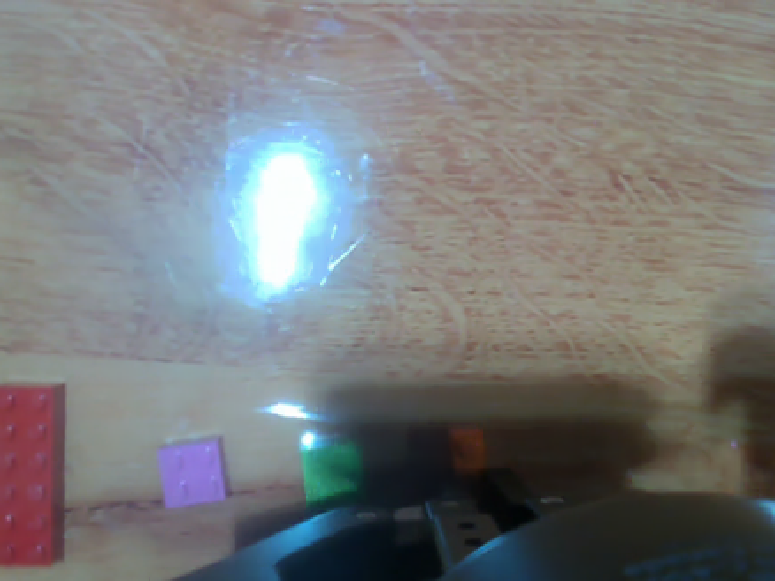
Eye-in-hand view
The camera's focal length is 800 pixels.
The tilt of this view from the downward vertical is 6°.
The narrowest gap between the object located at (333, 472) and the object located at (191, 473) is 0.021 metres.
